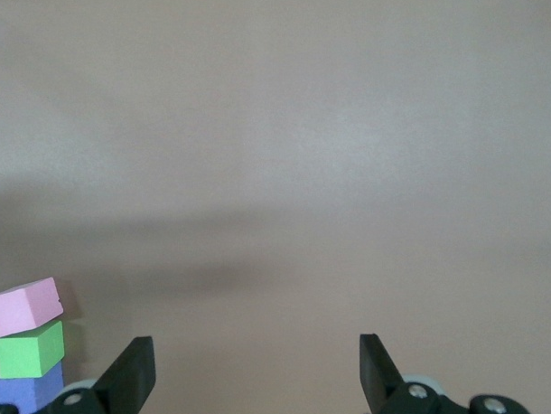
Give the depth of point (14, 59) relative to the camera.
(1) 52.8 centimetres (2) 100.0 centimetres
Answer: (1)
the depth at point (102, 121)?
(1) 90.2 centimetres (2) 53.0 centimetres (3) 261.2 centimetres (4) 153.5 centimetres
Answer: (2)
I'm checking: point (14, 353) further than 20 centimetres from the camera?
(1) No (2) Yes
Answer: (2)
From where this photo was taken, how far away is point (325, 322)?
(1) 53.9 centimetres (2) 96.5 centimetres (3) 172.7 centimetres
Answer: (1)
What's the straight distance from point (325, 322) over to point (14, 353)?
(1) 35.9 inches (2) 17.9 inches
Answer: (2)
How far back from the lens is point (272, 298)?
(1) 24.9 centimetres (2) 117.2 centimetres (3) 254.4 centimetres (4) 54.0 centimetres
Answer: (4)
